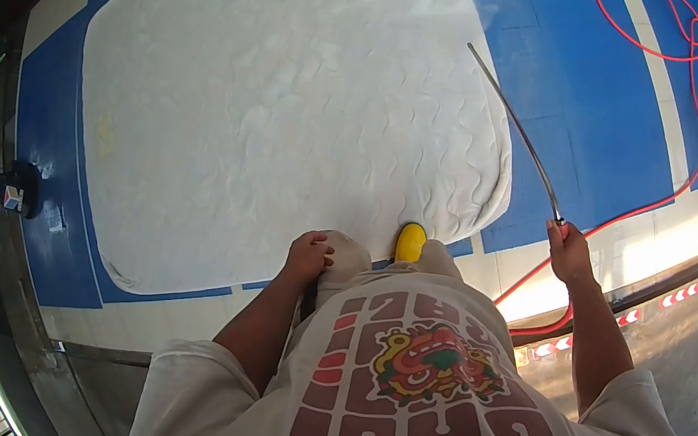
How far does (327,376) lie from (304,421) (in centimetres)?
7.0

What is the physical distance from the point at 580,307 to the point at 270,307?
1.535 feet

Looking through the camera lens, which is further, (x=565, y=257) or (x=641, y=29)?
(x=641, y=29)

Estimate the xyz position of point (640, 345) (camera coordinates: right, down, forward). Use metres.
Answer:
(1.322, 0.642, 1.132)

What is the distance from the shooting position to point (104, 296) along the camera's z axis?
160.7cm

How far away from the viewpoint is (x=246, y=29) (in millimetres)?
1283

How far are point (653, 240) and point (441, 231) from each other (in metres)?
0.98

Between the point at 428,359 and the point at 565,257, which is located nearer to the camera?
the point at 428,359

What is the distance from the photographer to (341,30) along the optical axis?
1.23m

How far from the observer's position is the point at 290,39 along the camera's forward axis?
1257 millimetres

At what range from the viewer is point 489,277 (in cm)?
126.5

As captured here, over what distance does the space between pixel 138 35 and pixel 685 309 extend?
3017 millimetres

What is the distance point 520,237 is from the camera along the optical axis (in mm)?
1240

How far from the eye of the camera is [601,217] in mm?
1151

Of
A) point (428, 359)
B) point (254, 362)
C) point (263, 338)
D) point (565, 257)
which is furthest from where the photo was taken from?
point (565, 257)

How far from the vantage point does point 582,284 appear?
0.47 m

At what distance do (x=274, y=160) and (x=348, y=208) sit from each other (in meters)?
0.35

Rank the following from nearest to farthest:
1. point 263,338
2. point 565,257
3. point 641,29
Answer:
point 263,338 < point 565,257 < point 641,29

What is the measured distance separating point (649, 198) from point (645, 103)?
1.353ft

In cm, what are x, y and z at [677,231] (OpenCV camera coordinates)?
(146.4, 9.9, 106.1)

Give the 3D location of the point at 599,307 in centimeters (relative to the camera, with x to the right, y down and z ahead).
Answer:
(37.3, 14.6, 42.2)

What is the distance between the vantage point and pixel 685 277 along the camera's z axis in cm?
106.0
